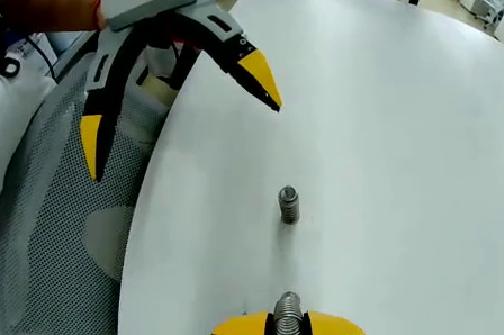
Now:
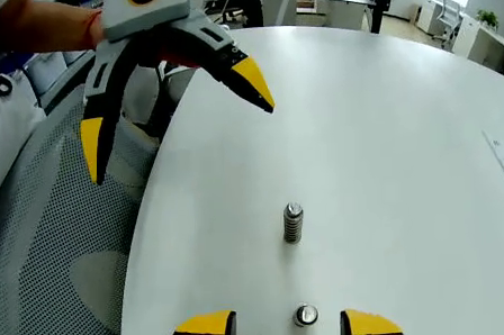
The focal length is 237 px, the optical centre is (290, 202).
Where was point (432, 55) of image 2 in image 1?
[471, 38]
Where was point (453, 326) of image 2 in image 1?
[441, 334]
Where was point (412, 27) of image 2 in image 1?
[455, 3]
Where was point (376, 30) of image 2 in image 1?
[415, 2]
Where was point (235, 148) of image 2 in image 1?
[248, 117]
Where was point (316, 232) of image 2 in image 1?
[321, 214]
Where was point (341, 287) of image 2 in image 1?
[339, 273]
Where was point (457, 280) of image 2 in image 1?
[455, 287]
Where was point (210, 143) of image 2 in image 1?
[224, 109]
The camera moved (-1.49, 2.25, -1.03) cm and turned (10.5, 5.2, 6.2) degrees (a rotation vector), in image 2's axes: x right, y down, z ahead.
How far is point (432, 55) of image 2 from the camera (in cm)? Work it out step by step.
Match in image 1: (471, 38)
Lens distortion: too large to triangulate
Estimated depth ≈ 53.0 cm
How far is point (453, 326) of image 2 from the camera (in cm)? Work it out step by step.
Match in image 1: (441, 334)
Lens distortion: too large to triangulate
Estimated depth ≈ 18.0 cm
